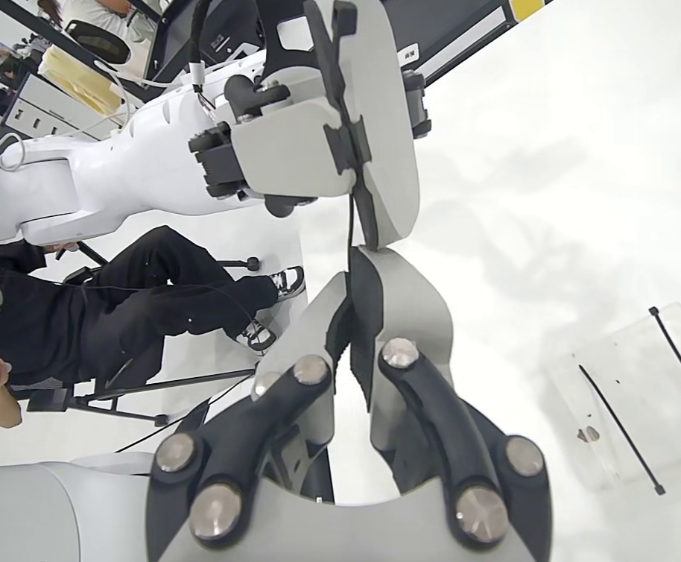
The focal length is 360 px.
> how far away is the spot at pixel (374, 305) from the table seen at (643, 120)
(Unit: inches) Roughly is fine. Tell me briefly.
Just about 13 inches.
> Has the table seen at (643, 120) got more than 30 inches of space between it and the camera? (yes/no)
No.
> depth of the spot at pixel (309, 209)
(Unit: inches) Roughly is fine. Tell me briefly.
Its depth is about 20 inches.
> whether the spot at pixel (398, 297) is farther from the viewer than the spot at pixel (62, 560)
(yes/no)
No.
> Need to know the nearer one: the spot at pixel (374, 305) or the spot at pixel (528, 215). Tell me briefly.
It looks like the spot at pixel (374, 305) is nearer.
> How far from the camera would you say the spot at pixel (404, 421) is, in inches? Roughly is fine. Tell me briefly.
The spot at pixel (404, 421) sits about 3 inches away.
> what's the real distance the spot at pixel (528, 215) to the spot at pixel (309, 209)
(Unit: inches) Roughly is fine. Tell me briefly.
12 inches
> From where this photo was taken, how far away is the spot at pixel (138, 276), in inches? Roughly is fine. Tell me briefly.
44 inches, roughly.
